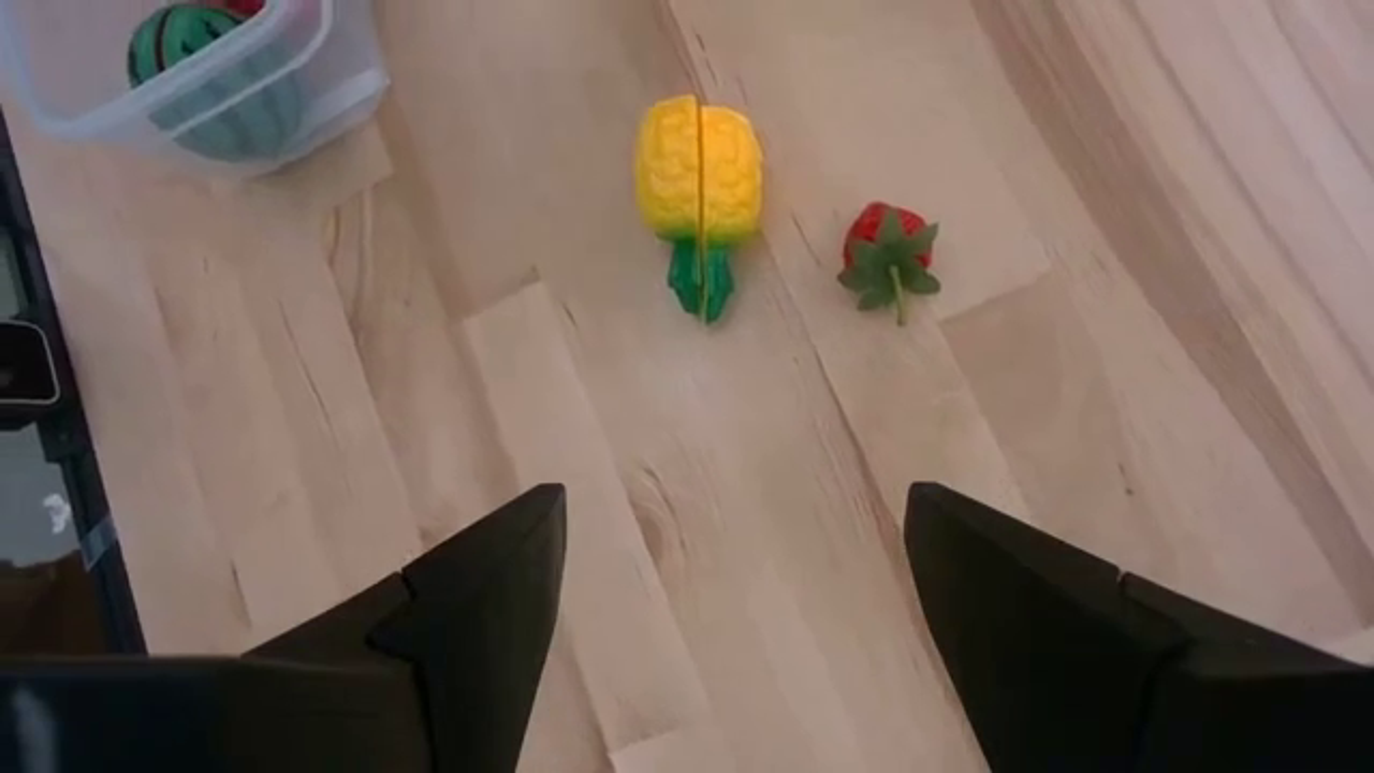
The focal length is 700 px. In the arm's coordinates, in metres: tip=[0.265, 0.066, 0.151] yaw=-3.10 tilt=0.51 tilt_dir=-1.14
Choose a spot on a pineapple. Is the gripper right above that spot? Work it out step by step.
Pineapple: at (703, 183)
Where the gripper would land: (800, 485)
Offset right in the picture ~ -0.030 m
Offset up in the picture ~ 0.106 m
Picture right, in the arm's axes = (cos(yaw), sin(yaw)) = (cos(-3.10), sin(-3.10)) = (-0.999, -0.042)
Picture up, in the arm's axes = (-sin(yaw), cos(yaw)) = (0.042, -0.999)
Move = offset right * picture right + offset up * picture up = -0.030 * (-0.999, -0.042) + 0.106 * (0.042, -0.999) = (0.034, -0.105) m
Target = tip + move = (0.265, 0.066) + (0.034, -0.105) = (0.299, -0.039) m
Distance to move = sqrt(0.034**2 + (-0.105)**2) = 0.110 m
Lined up (within 0.02 m)? 0.110 >= 0.02, so no
